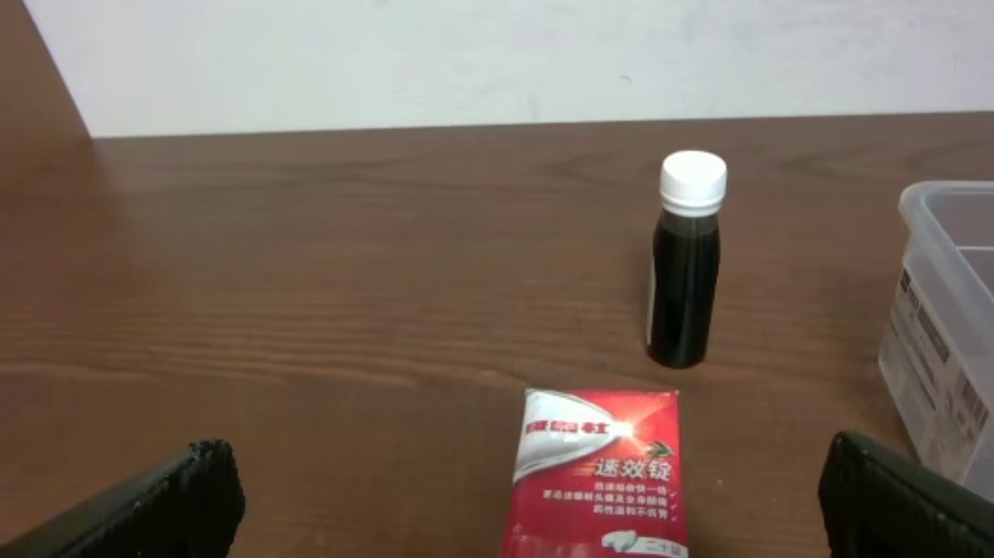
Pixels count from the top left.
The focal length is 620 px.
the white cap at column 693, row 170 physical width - 1.1in.
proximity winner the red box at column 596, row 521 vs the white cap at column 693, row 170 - The red box.
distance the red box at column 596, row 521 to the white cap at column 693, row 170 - 6.1in.
